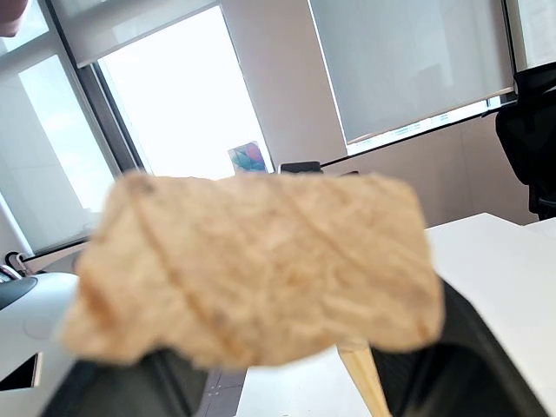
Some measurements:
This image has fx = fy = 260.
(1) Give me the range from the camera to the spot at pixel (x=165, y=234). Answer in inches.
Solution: 2.4 in.
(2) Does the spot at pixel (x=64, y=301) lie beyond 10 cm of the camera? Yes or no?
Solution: Yes.
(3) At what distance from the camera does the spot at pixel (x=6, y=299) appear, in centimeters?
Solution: About 18.8 cm from the camera.
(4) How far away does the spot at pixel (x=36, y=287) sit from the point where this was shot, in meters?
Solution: Roughly 0.200 m.
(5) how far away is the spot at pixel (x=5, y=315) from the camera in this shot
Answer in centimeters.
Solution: 17.4 cm, roughly.
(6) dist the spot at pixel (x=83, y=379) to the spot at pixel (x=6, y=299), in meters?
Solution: 0.213 m or so.
